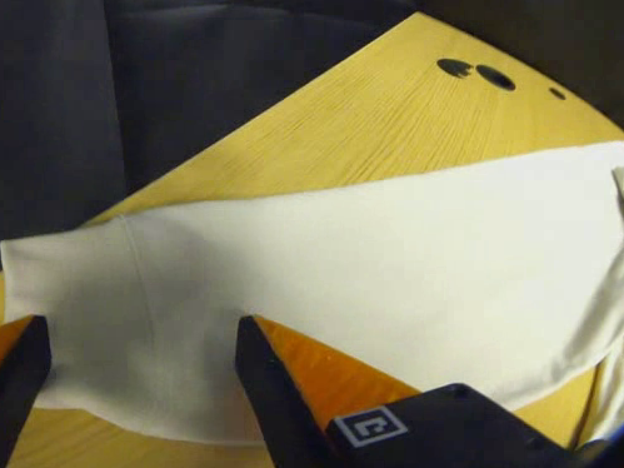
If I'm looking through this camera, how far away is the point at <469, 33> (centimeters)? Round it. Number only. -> 50
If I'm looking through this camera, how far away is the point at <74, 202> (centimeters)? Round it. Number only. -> 51
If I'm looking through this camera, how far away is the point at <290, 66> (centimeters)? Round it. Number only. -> 55
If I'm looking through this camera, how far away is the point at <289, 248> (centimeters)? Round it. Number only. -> 20
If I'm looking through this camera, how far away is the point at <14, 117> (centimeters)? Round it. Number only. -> 35
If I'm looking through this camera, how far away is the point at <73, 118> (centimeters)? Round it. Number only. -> 42
